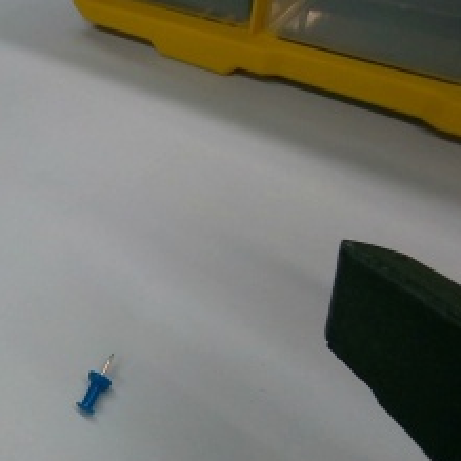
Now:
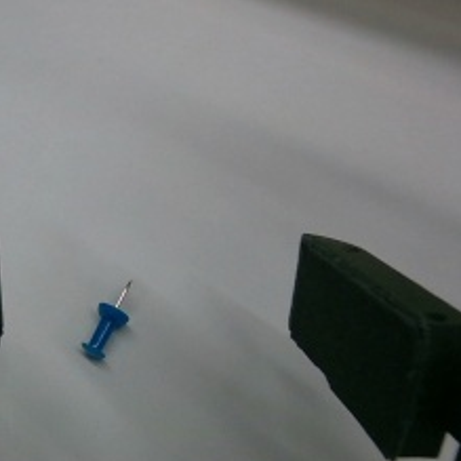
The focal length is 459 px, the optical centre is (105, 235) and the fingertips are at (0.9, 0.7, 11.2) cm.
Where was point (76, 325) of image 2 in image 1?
[72, 387]
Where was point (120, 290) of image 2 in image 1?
[104, 360]
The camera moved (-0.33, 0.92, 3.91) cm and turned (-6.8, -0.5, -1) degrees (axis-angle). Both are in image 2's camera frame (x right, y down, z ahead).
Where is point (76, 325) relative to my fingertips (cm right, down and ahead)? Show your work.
In image 1: (72, 387)
Lens distortion: small
With the camera's turn undone = (72, 387) rotated by (6.8, 0.5, 1) degrees = (75, 328)
Disparity in y = 328 - 325 = 3 px, too small to triangulate
Estimated depth ≈ 12.6 cm
Right of the camera = (x - centre x) · depth / focal length = (76 - 105) · 12.6 / 459 = -0.8 cm
Down from the camera = (y - centre y) · depth / focal length = (325 - 235) · 12.6 / 459 = 2.5 cm
From the fingertips = (right, down, depth) - fingertips = (-0.8, 2.5, 12.6) - (0.9, 0.7, 11.2) = (-1.7, 1.8, 1.4) cm
Between the fingers? no
